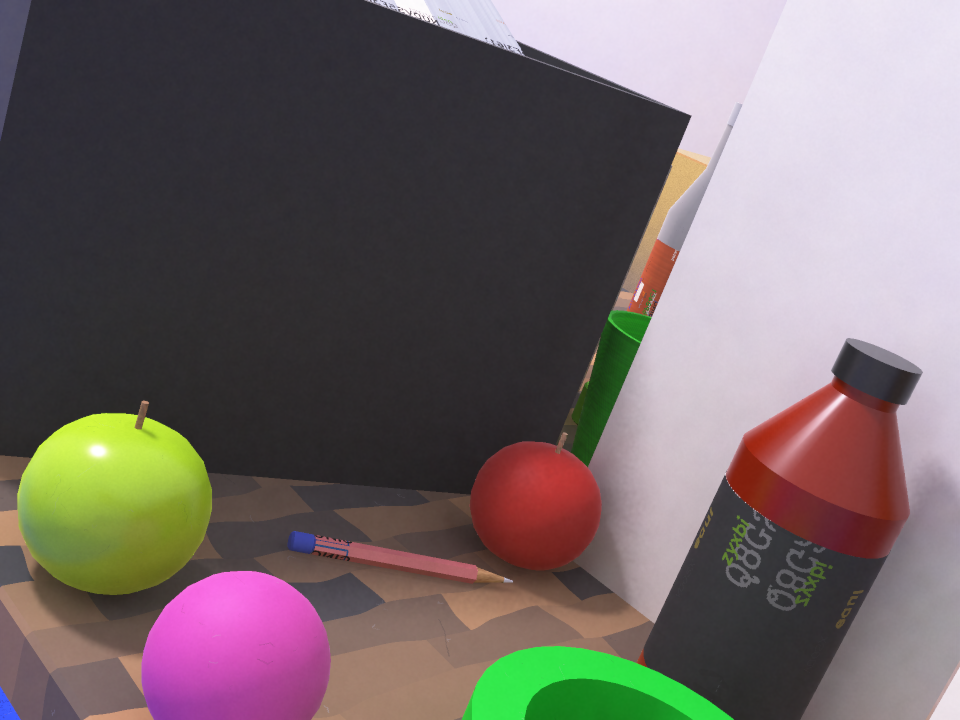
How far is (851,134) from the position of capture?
1.503ft

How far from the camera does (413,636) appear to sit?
0.440m

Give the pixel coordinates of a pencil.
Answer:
(390, 559)

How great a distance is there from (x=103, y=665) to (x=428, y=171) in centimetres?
24.5

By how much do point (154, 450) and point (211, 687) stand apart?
99 millimetres

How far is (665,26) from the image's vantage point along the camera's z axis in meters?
2.783

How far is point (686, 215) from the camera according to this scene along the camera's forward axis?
832 millimetres

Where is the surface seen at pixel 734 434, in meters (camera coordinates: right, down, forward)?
(0.114, 0.033, 0.494)

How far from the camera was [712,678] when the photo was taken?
42.5 cm

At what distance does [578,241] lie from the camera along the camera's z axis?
0.542m

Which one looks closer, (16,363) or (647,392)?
(16,363)

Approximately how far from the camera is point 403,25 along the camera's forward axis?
0.453 metres

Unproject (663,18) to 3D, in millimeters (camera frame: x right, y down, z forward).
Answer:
(463, -862, 2779)

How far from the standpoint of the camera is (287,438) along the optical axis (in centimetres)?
51.6

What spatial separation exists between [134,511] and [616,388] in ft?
1.086

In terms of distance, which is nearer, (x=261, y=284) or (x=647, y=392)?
(x=261, y=284)

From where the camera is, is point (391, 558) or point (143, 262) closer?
point (143, 262)

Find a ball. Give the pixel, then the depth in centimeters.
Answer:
(236, 652), 31.3 centimeters

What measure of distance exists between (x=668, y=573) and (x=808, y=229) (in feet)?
0.559
